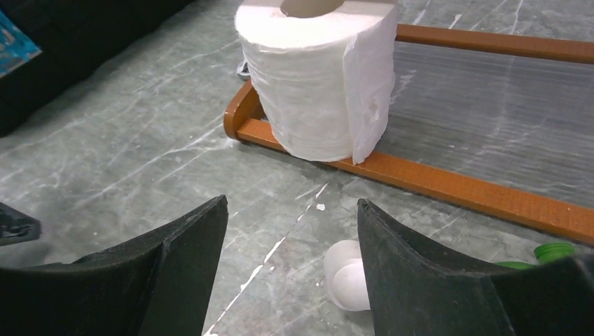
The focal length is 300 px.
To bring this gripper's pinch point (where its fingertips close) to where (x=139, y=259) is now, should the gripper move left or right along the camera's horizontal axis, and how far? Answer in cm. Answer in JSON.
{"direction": "left", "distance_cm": 3.4}

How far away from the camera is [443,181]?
21.4 centimetres

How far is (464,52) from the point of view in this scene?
1.019ft

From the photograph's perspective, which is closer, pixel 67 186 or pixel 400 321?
pixel 400 321

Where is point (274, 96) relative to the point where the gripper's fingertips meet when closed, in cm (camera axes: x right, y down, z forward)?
(-1.2, -6.4, 5.0)

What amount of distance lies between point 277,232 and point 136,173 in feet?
0.551

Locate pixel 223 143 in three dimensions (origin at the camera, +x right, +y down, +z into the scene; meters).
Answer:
(-0.080, -0.024, 0.308)

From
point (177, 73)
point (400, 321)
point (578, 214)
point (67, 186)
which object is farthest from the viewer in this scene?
point (177, 73)

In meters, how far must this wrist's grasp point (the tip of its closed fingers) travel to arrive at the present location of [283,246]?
0.098

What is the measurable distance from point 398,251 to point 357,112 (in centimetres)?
12.6

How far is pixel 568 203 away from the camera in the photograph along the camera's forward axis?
0.627 feet

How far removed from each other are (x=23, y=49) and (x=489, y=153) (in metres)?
0.486

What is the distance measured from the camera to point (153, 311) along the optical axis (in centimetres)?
7.9

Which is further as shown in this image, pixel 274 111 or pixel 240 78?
pixel 240 78

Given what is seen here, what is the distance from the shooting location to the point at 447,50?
0.317 metres

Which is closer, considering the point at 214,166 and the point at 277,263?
the point at 277,263

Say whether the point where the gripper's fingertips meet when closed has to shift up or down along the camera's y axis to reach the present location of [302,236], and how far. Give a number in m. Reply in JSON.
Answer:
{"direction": "down", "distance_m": 0.036}

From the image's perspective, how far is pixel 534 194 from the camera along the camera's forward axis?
198 millimetres

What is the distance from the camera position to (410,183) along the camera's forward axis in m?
0.218

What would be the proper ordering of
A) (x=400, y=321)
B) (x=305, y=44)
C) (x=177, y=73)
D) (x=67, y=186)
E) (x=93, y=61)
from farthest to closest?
(x=93, y=61) > (x=177, y=73) > (x=67, y=186) > (x=305, y=44) > (x=400, y=321)

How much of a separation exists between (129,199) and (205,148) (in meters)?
0.087

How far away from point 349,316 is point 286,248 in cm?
6.6

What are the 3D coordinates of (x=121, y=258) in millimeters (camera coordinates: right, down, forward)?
(-44, 23, 74)

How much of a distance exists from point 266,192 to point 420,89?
0.179 m

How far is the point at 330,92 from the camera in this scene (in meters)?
0.184

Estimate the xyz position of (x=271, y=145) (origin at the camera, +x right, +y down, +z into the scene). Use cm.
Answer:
(-2.7, -1.8, 26.9)

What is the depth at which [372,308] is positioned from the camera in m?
0.117
